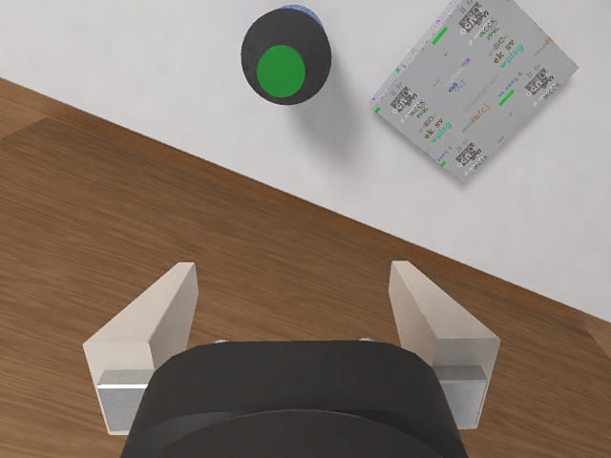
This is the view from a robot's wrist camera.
Please tell me the depth of the bottle located at column 284, row 60 as seen from the camera.
[1] 33 in [2] 57 in [3] 11 in [4] 19 in
3

Please tell me the depth of the box located at column 472, row 82 as seen from the camera.
[1] 26 in [2] 18 in
2

Please tell me the depth of pixel column 19, row 178 as seen from the camera.
[1] 37 in [2] 141 in [3] 72 in [4] 19 in
1

Please tell me the depth of pixel column 346, row 41 as seen from the camera.
[1] 19 in [2] 12 in
1

Please tell me the depth of pixel column 387, row 202 as seen from the camera.
[1] 100 in [2] 215 in [3] 22 in [4] 47 in
3

